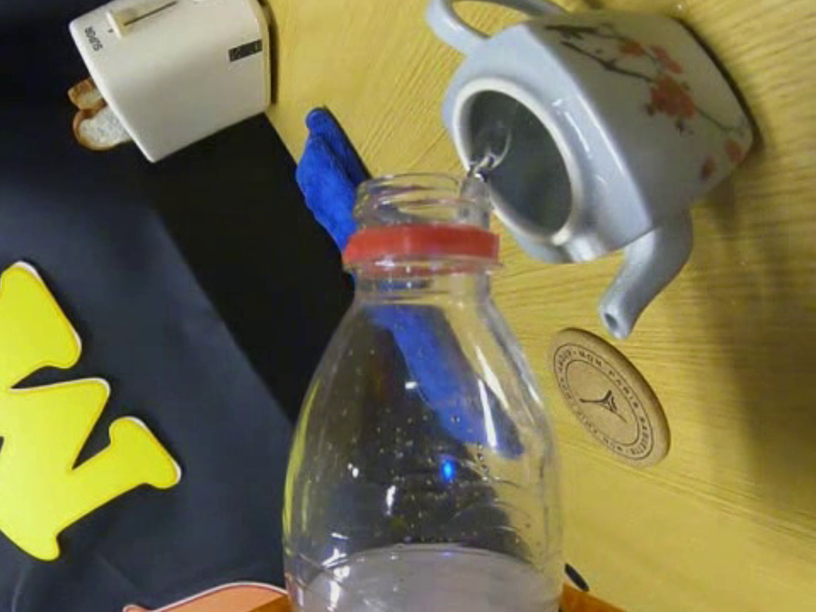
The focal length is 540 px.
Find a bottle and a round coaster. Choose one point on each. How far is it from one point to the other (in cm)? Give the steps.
Bottle: pixel (423, 553), depth ≈ 8.9 cm
Round coaster: pixel (605, 391), depth ≈ 32.9 cm
Gap across the image ≈ 11.3 cm
Depth gap = 32.9 − 8.9 = 24.0 cm
Straight-line distance = √(gap across the image² + depth gap²) = √(11.3² + 24.0²) = 26.5 cm
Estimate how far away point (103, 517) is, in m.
0.567
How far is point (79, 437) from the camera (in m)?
0.540
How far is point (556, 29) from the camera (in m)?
0.108
